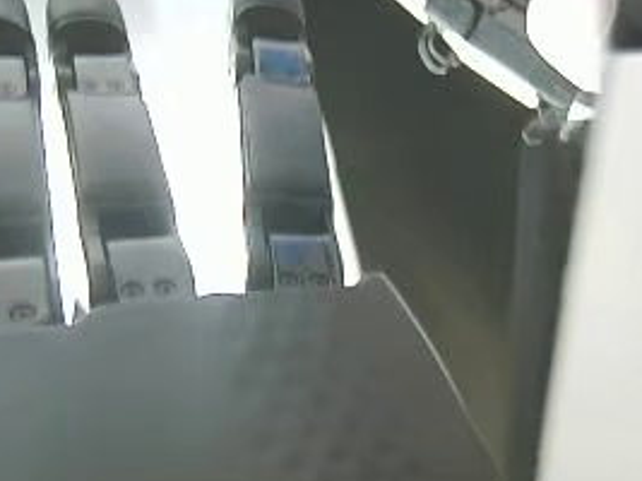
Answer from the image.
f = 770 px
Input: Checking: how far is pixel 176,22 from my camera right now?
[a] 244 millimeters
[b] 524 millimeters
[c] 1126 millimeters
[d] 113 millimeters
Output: b
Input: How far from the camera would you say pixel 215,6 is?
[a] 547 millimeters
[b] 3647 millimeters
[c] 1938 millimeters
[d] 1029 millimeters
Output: a
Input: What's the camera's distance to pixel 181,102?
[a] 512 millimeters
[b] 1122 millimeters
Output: a
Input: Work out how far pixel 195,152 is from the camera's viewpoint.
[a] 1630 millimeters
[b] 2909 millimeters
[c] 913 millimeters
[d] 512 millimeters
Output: d
